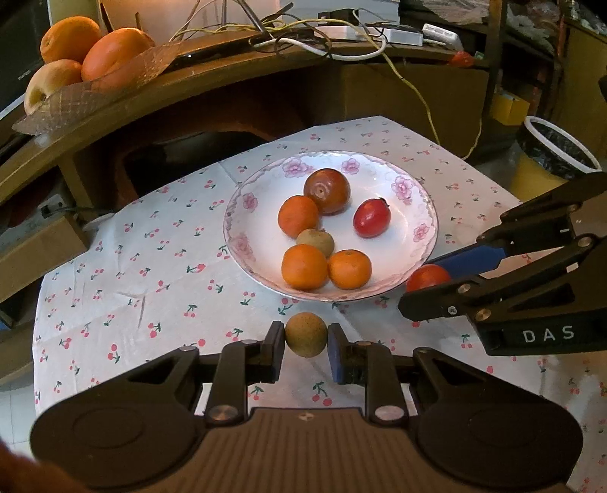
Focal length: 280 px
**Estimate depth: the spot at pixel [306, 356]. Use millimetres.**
Depth: 154 mm.

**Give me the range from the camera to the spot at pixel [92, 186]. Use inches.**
It's 11.1 in away.

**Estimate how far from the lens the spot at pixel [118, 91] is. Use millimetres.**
The depth is 211 mm.

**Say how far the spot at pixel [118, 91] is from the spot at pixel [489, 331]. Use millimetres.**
About 364 mm apart.

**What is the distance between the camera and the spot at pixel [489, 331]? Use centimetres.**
The spot at pixel [489, 331] sits about 8.8 cm away.

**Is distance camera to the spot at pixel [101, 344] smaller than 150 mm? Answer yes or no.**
no

